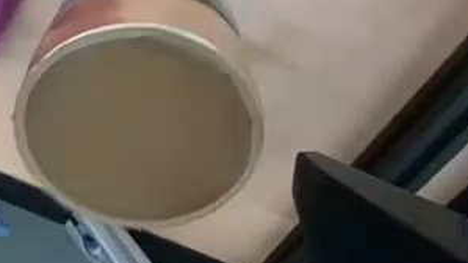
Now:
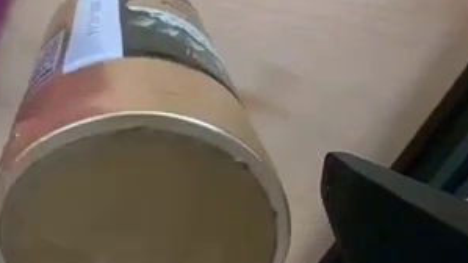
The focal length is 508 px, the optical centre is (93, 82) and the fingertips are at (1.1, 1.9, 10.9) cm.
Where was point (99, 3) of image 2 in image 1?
out of view
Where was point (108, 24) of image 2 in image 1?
out of view
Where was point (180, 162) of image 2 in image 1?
[176, 70]
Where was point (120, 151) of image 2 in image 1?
[129, 57]
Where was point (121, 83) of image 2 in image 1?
[135, 4]
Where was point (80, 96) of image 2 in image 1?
[101, 11]
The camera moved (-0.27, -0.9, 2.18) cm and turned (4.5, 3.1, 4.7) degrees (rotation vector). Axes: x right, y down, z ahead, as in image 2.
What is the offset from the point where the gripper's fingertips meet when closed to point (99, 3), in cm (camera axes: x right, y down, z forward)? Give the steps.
Match in image 1: out of view, so can't triangulate
Depth: about 14.5 cm
Right of the camera = (x - centre x) * depth / focal length = (99 - 93) * 14.5 / 508 = 0.2 cm
Down from the camera = (y - centre y) * depth / focal length = (3 - 82) * 14.5 / 508 = -2.3 cm
Offset = (right, down, depth) - fingertips = (0.2, -2.3, 14.5) - (1.1, 1.9, 10.9) = (-0.9, -4.2, 3.6) cm
Would closing now pinch that exact spot? no
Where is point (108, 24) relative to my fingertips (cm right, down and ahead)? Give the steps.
Match in image 1: out of view, so can't triangulate
Depth: about 12.6 cm
Right of the camera = (x - centre x) * depth / focal length = (108 - 93) * 12.6 / 508 = 0.4 cm
Down from the camera = (y - centre y) * depth / focal length = (24 - 82) * 12.6 / 508 = -1.4 cm
Offset = (right, down, depth) - fingertips = (0.4, -1.4, 12.6) - (1.1, 1.9, 10.9) = (-0.7, -3.3, 1.7) cm
Would closing now pinch that exact spot? no
